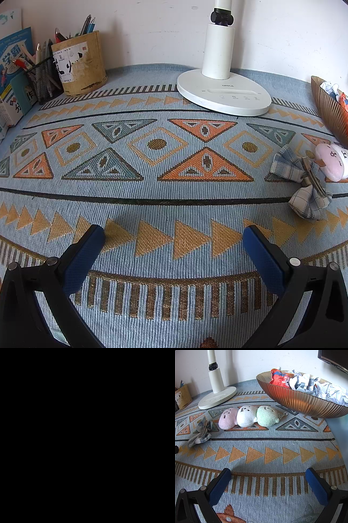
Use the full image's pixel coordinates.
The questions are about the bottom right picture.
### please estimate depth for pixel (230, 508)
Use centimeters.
7.9 cm

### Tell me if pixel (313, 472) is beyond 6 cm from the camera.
yes

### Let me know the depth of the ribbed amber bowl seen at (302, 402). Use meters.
0.119 m

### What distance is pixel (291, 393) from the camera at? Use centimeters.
11.4 cm

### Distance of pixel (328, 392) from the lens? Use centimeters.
12.3 cm

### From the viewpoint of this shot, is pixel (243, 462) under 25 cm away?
yes

